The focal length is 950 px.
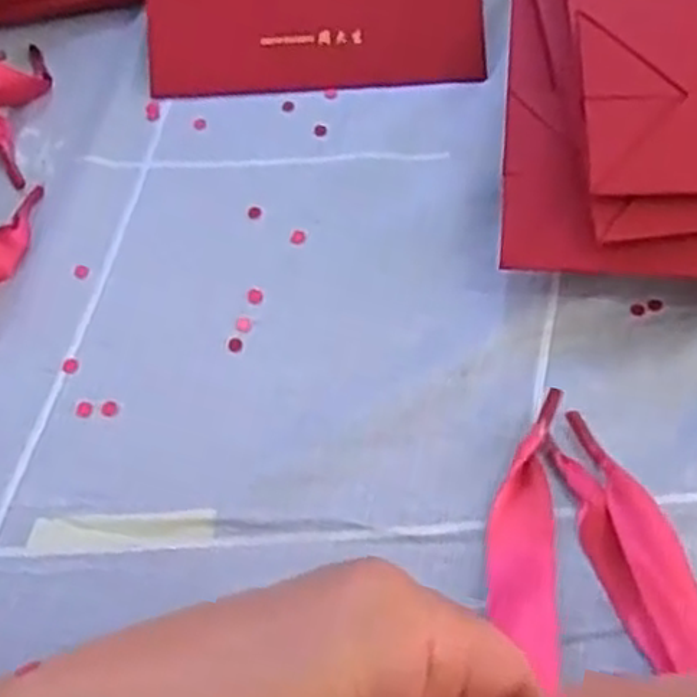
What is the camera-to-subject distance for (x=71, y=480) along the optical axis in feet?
1.042

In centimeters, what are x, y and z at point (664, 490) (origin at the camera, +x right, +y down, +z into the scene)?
(9.9, 4.4, 29.9)

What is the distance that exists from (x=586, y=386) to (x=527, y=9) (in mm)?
150

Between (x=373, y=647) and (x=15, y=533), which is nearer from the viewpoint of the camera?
(x=373, y=647)

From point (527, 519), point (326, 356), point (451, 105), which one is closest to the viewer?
point (527, 519)

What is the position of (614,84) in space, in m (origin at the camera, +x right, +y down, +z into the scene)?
(0.089, -0.088, 0.309)

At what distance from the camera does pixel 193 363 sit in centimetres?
33.2

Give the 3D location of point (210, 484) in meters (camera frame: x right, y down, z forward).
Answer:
(-0.043, 0.043, 0.309)

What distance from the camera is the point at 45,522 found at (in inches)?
12.22

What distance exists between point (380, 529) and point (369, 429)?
3.3cm

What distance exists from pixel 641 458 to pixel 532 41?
16.0 centimetres

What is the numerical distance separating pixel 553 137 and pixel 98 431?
18.4cm

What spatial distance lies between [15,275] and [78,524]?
100 millimetres

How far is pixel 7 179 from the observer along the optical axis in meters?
0.378

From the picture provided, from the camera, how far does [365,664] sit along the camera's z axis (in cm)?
19.3

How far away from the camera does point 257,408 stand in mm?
321

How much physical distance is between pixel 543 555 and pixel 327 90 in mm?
212

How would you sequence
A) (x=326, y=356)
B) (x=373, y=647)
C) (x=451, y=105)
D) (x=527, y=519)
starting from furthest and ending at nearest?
1. (x=451, y=105)
2. (x=326, y=356)
3. (x=527, y=519)
4. (x=373, y=647)

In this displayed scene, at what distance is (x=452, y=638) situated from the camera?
208 millimetres

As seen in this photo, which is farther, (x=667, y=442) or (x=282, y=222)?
(x=282, y=222)

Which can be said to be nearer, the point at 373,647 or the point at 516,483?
the point at 373,647

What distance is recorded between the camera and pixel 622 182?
0.300 m

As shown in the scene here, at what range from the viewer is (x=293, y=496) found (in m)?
0.304
